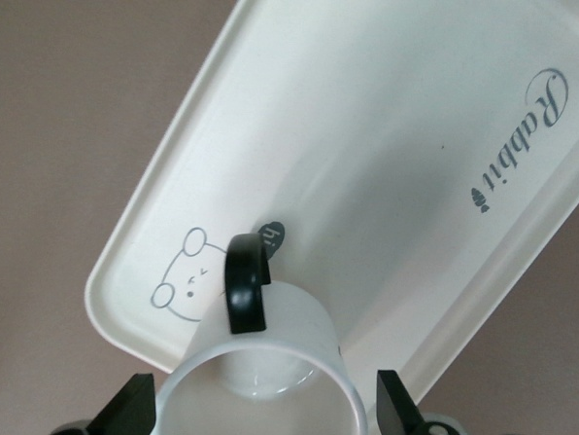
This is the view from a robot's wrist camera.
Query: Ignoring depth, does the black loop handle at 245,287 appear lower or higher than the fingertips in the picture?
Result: higher
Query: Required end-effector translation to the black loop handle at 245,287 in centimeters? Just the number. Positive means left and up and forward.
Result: [0.9, 4.2, -0.4]
